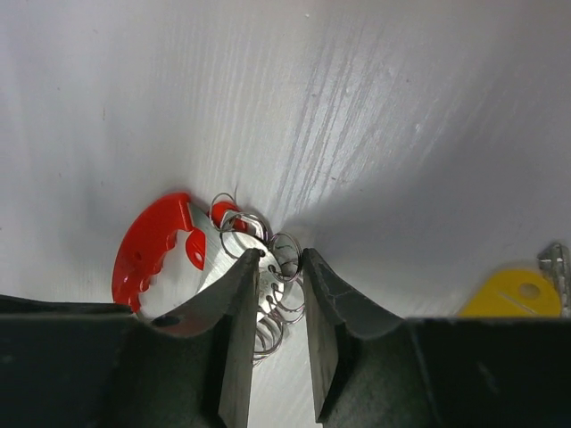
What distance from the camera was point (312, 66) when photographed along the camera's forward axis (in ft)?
0.410

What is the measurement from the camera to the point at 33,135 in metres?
0.228

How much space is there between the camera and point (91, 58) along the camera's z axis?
0.582ft

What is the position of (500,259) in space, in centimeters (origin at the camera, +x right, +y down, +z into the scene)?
(7.3, 1.5, 11.7)

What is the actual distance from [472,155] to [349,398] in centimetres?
8.5

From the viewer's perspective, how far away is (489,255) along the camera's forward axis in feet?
0.387

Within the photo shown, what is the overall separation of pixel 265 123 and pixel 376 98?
0.046 m

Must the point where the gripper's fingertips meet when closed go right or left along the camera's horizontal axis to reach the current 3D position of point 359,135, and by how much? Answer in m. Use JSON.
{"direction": "right", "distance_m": 0.028}

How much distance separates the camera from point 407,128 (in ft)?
0.384

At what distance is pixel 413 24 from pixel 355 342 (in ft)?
0.326

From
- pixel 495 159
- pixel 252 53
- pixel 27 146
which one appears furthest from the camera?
pixel 27 146

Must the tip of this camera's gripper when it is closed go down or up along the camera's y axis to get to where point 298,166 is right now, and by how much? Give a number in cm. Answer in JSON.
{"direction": "up", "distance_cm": 3.7}

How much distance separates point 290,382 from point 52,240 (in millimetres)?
208

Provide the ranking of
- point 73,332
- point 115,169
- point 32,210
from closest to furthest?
point 73,332 < point 115,169 < point 32,210

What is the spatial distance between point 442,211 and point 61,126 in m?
0.217

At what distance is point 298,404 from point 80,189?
0.187 metres

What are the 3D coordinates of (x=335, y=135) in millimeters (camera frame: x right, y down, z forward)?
(19, -30, 130)

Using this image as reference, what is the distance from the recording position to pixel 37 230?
10.61 inches

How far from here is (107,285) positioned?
246 mm

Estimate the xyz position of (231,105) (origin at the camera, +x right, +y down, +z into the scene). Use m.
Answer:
(-0.023, -0.046, 0.147)

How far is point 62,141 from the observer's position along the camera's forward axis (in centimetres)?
21.4

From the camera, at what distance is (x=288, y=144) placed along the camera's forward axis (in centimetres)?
14.0

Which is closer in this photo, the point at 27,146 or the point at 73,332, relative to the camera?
the point at 73,332

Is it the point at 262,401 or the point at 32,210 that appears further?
the point at 32,210

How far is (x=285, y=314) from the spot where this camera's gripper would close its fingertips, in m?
0.040

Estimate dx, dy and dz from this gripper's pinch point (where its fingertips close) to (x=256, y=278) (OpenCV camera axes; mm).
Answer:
(-9, 7, -16)

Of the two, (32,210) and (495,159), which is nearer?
(495,159)
